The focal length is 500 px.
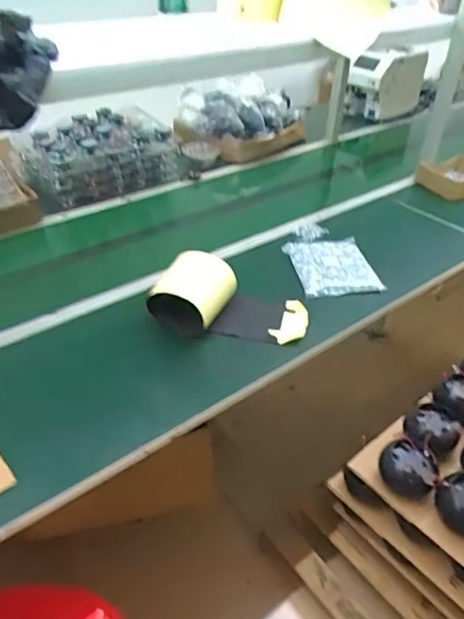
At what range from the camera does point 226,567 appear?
1419 mm

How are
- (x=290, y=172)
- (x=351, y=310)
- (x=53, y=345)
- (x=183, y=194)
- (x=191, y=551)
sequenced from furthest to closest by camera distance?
(x=290, y=172)
(x=183, y=194)
(x=191, y=551)
(x=351, y=310)
(x=53, y=345)

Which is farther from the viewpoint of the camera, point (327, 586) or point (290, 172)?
point (290, 172)

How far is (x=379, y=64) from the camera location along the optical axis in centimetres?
201.5

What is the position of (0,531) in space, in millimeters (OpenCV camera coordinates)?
(-335, 321, 730)

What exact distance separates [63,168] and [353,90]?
126.7 centimetres

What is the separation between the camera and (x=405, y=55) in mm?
2043

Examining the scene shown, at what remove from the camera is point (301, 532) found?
56.27 inches

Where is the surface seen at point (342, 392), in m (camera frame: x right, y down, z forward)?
(0.459, 0.346, 2.098)

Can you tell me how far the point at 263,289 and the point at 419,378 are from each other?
98.5 centimetres

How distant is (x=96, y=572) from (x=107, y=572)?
3.1cm

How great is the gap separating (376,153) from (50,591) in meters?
1.966

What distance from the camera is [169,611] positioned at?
138.7 cm

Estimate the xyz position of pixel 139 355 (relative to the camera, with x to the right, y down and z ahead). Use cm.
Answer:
(-19.9, 9.8, 108.3)

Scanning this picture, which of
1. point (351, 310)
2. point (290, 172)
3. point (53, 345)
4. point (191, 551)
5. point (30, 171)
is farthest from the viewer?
point (290, 172)

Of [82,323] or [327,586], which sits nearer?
[82,323]

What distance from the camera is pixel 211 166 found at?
1.813 metres

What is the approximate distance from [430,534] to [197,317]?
69.7 cm

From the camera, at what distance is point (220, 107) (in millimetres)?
1756

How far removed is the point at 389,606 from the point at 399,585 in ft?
0.296

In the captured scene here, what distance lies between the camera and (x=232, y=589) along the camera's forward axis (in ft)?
4.589

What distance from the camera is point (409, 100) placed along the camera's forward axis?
89.80 inches

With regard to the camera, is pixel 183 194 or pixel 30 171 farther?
pixel 183 194
